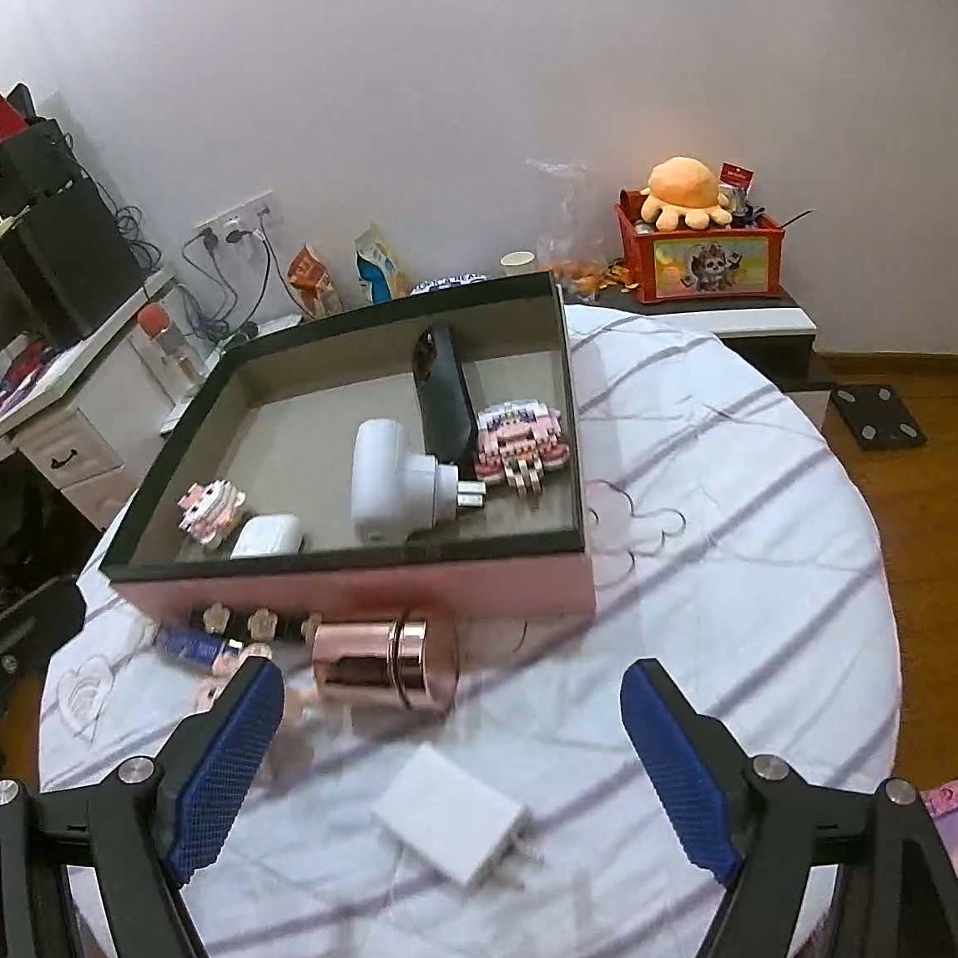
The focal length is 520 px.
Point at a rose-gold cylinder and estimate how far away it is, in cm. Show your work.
Pixel: (384, 665)
Edges: (384, 619), (384, 706)
Size in the image = 706 - 619 = 87 px
Physical size: about 3.6 cm
Depth = focal length * physical size / size in the image = 520 * 3.6 / 87 = 21.5 cm
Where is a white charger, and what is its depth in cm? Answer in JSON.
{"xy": [450, 823], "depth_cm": 16.6}
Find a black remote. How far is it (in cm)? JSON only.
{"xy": [443, 398], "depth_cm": 30.5}
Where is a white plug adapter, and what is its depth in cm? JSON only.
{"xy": [389, 480], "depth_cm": 24.5}
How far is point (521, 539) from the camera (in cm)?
19.4
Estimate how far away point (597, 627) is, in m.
0.22
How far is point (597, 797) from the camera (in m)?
0.17
